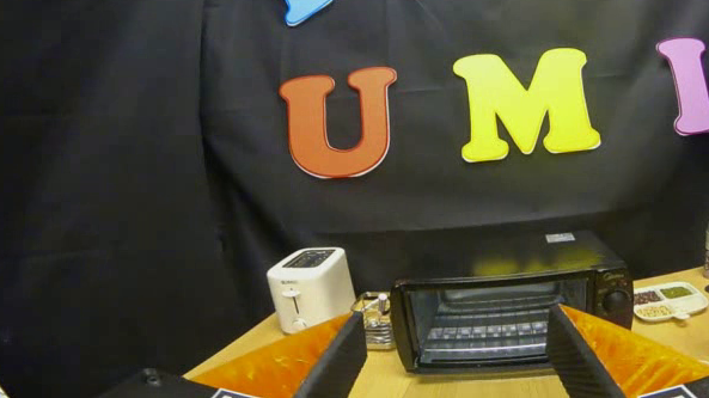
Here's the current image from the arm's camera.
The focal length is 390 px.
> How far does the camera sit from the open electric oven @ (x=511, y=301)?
I'd say 0.626 metres.
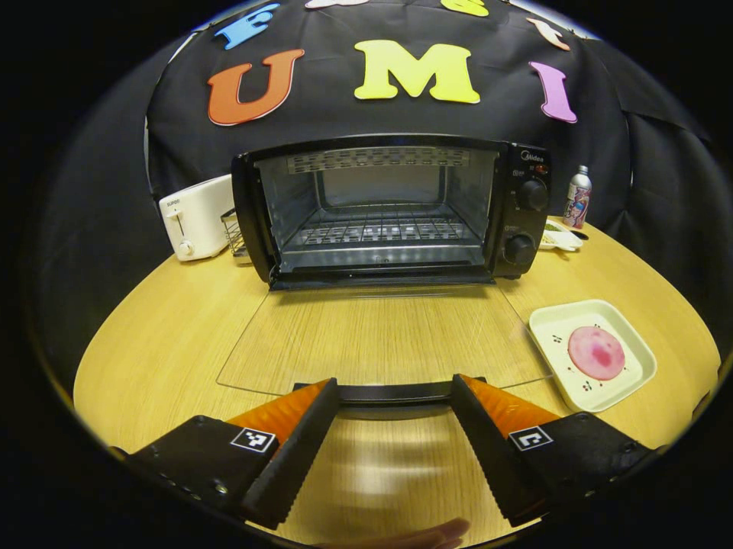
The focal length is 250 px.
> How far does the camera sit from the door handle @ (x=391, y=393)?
I'd say 0.146 metres.
